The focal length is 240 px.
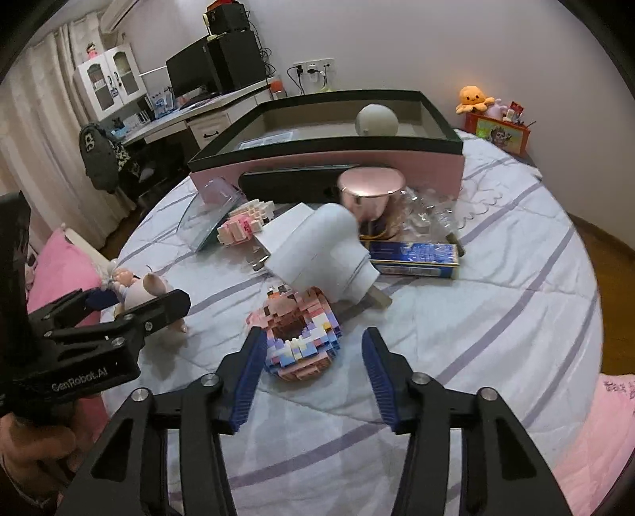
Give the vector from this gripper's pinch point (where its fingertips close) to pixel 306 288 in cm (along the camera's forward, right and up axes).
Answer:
(0.2, -0.4, 2.8)

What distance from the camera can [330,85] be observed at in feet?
3.644

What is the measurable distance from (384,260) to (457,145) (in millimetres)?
122

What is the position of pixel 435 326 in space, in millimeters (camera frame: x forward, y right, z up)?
(129, 72, -32)

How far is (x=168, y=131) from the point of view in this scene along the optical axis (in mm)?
1119

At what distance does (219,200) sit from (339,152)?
111 mm

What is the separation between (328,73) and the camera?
41.35 inches

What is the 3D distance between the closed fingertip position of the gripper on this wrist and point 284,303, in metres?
0.026

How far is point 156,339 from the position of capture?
159 millimetres

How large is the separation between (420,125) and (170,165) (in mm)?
1850

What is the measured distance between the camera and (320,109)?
0.350m

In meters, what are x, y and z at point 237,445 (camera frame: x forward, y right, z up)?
(0.106, -0.042, -0.096)

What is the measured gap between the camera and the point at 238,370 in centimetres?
8.3

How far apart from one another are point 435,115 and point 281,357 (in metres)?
0.299

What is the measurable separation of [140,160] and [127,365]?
197.4 cm

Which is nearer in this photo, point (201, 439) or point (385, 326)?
point (201, 439)

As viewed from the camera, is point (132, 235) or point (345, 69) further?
point (345, 69)

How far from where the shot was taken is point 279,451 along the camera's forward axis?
0.335 ft

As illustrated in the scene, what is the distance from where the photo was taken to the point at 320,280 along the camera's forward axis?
0.129 m

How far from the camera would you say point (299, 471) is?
93mm

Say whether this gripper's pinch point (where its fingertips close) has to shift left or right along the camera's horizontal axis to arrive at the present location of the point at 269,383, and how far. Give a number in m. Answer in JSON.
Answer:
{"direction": "left", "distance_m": 0.026}

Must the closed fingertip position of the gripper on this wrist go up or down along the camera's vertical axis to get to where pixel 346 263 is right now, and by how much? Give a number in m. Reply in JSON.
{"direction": "up", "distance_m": 0.041}

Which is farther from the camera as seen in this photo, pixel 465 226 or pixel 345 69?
pixel 345 69

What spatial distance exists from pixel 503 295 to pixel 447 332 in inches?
2.10

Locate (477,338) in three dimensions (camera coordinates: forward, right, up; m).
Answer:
(0.117, 0.097, -0.039)

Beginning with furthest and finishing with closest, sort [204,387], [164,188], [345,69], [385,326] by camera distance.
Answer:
[164,188] → [345,69] → [385,326] → [204,387]

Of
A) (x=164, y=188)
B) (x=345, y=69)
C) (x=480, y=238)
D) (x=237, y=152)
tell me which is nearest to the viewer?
(x=480, y=238)
